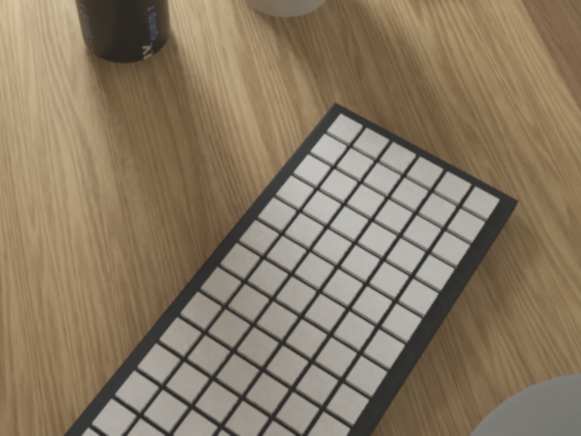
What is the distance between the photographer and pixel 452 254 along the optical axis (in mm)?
549

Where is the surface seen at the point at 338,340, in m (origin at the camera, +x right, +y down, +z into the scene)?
(0.026, 0.067, 0.521)

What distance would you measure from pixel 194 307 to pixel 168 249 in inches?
2.06

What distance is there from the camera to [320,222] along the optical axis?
560 millimetres

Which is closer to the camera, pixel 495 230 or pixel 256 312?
pixel 256 312

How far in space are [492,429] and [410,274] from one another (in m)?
0.10

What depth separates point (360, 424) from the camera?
49.7 cm

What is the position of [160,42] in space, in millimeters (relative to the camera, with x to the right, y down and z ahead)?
(-86, -116, 628)

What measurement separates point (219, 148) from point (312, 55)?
0.325ft

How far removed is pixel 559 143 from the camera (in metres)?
0.62

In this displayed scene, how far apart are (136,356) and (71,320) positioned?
0.166 feet

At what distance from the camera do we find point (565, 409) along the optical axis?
507 millimetres

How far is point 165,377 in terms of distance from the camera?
1.645 feet

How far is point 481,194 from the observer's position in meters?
0.57

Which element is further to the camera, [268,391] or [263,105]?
[263,105]

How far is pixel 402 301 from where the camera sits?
0.53 metres
